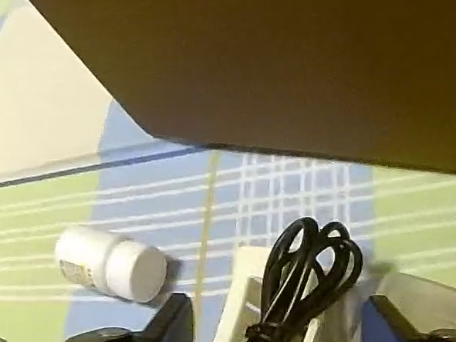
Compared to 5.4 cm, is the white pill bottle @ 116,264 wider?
Nope
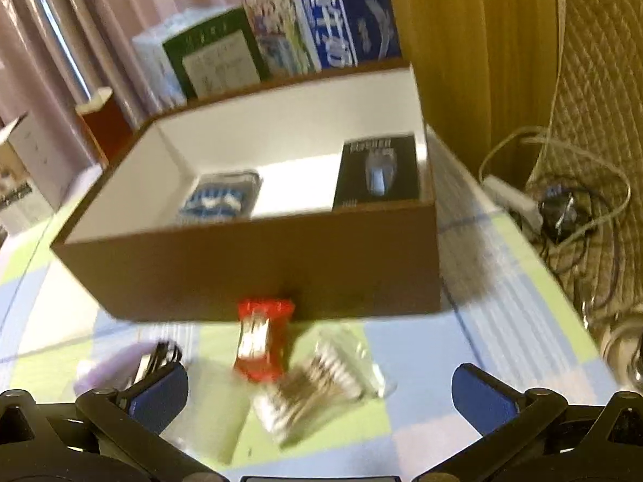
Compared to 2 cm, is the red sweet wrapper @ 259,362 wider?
Yep
